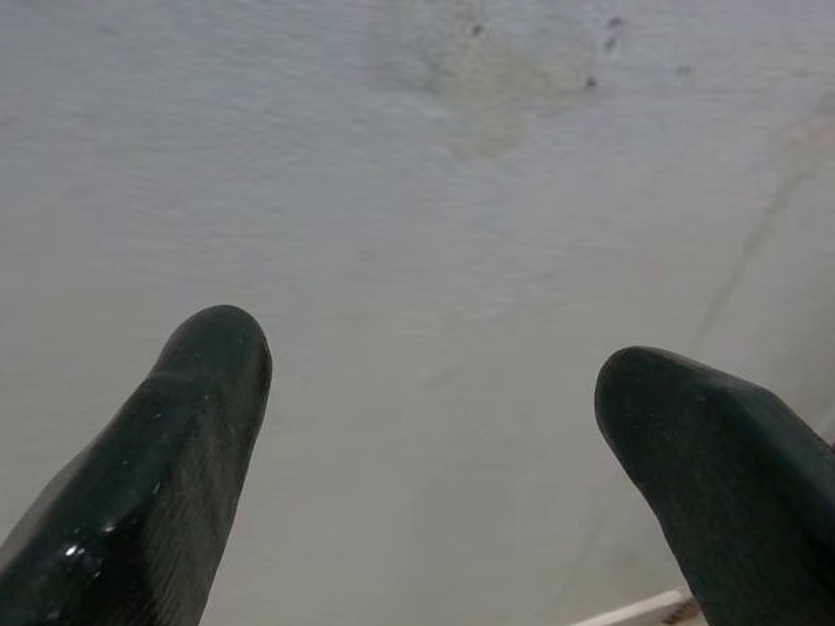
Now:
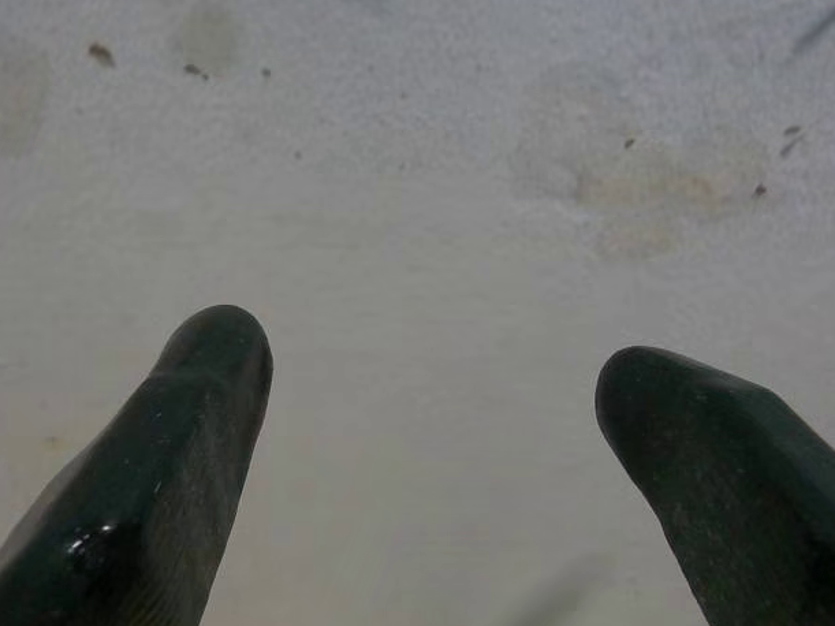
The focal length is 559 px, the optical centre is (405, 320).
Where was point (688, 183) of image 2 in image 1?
[530, 76]
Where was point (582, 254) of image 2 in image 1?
[438, 153]
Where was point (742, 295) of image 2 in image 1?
[580, 191]
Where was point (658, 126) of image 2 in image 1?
[501, 12]
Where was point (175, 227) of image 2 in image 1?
out of view
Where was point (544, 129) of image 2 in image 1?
[392, 10]
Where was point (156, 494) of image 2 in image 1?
on the gripper
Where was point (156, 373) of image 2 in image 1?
on the gripper
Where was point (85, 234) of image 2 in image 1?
out of view
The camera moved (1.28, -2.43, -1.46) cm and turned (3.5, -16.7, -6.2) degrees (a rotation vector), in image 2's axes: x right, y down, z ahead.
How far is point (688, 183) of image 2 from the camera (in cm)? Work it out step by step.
Same point in image 1: (530, 76)
Lens distortion: small
Corrected for the turn = (530, 76) rotated by (-3.5, 16.7, 6.2) degrees = (741, 114)
Parallax in y = 114 − 183 = -69 px
Pixels from centre = 114 − 320 = -206 px
Depth = (focal length × move down − pixels from centre × move ahead) / parallax = (559 × (-2.43) − (-206) × (-1.46)) / (-69) = (-1358.37 − 300.76) / (-69) = -1659.13 / (-69) = 24.0 cm
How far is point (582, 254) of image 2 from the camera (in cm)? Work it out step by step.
Same point in image 1: (438, 153)
Lens distortion: small
Corrected for the turn = (438, 153) rotated by (-3.5, 16.7, 6.2) degrees = (625, 194)
Parallax in y = 194 − 254 = -60 px
Pixels from centre = 194 − 320 = -126 px
Depth = (focal length × move down − pixels from centre × move ahead) / parallax = (559 × (-2.43) − (-126) × (-1.46)) / (-60) = (-1358.37 − 183.96) / (-60) = -1542.33 / (-60) = 25.7 cm
